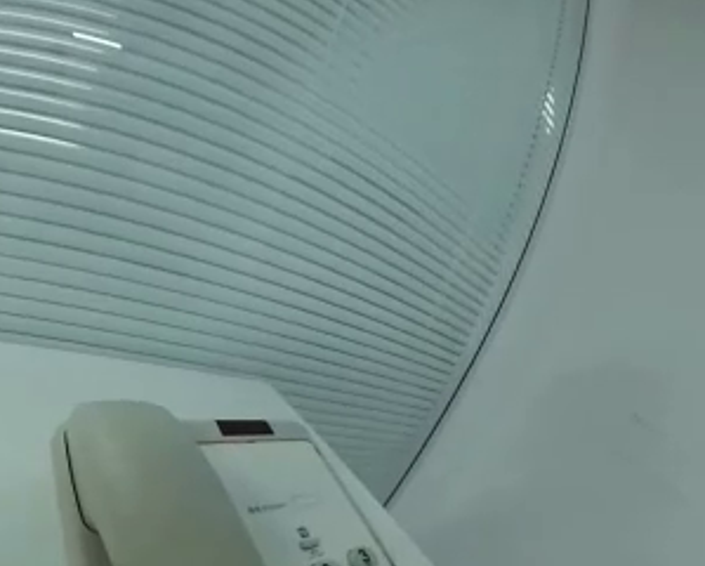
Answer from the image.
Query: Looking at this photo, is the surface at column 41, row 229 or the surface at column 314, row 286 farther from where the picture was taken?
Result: surface at column 314, row 286
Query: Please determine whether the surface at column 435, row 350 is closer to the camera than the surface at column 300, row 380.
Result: no
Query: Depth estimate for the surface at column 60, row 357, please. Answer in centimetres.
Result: 29.7
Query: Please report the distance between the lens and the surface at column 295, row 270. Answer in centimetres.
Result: 52.2
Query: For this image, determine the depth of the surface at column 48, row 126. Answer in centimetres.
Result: 29.6
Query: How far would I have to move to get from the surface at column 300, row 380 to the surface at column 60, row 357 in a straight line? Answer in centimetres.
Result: 37.4
